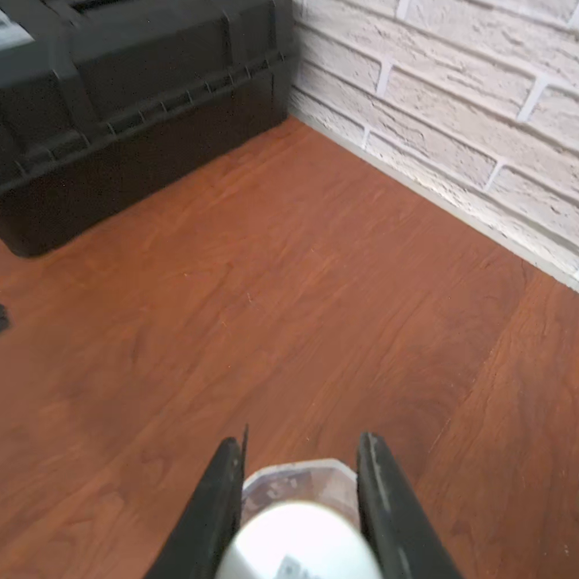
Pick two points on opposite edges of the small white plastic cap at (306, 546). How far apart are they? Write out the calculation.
Real size: about 2.5 cm
Edges: (229, 546), (368, 546)
Apparent size = 368 - 229 = 139 px
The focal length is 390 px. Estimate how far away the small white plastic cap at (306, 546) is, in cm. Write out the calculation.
Distance from the camera = focal length * real size / apparent size = 390 * 2.5 / 139 = 7.0 cm
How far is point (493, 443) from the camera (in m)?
0.325
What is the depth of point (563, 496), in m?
0.305
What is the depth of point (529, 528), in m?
0.288
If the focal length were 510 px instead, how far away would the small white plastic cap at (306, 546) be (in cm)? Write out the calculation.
Distance from the camera = focal length * real size / apparent size = 510 * 2.5 / 139 = 9.2 cm
